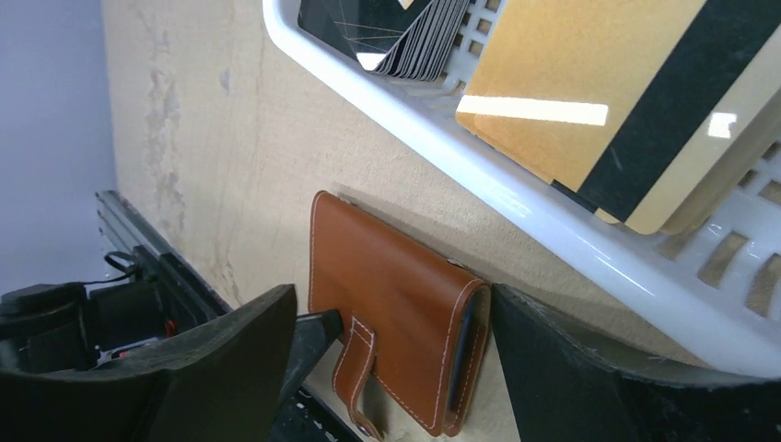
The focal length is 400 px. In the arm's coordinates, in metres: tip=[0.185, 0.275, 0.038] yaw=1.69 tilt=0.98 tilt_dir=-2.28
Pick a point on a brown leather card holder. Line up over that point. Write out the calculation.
Brown leather card holder: pixel (411, 301)
Going straight down, the gripper lands at: (413, 290)
Offset right in the image ≈ -0.001 m
Offset up in the image ≈ -0.005 m
Image right, in the arm's axes = (cos(yaw), sin(yaw)) = (cos(1.69), sin(1.69)) = (-0.119, 0.993)
Image up, in the arm's axes = (-sin(yaw), cos(yaw)) = (-0.993, -0.119)
Move = offset right × image right + offset up × image up = -0.001 × (-0.119, 0.993) + (-0.005) × (-0.993, -0.119) = (0.005, 0.000) m
New position = tip + move = (0.185, 0.275) + (0.005, 0.000) = (0.190, 0.275) m
Distance to move = √(0.005² + 0.000²) = 0.005 m
Lined up already (within 0.02 m)? 0.005 < 0.02, so yes
